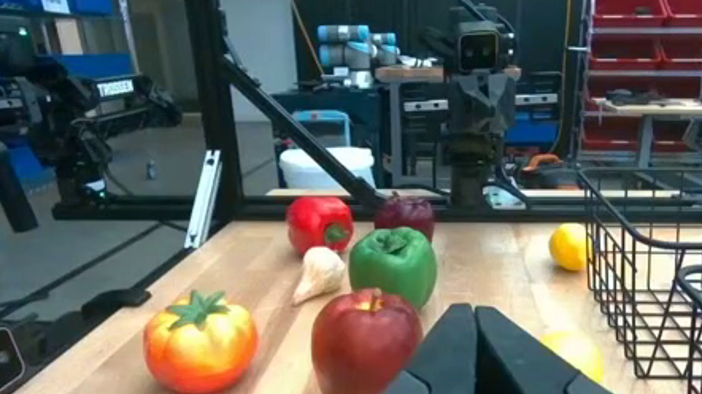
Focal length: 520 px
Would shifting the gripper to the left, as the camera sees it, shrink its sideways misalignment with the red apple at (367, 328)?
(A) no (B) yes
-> B
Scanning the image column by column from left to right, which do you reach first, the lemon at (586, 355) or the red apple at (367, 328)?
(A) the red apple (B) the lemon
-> A
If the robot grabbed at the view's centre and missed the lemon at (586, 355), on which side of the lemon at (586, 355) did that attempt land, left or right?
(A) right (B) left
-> B
